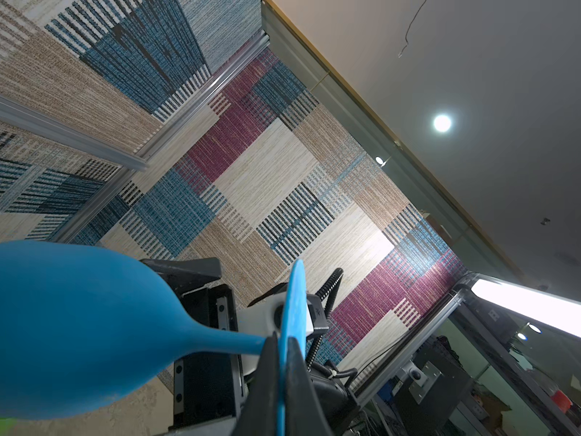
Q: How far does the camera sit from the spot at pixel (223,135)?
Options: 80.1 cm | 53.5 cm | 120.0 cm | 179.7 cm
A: 80.1 cm
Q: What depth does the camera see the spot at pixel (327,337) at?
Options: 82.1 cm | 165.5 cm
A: 82.1 cm
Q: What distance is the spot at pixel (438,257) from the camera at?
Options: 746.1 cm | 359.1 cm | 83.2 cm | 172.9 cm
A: 83.2 cm
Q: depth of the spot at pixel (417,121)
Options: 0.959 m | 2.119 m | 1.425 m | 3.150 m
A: 2.119 m
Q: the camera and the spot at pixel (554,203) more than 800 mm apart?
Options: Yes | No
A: Yes
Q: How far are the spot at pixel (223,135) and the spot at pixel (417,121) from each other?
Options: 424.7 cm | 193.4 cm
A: 193.4 cm
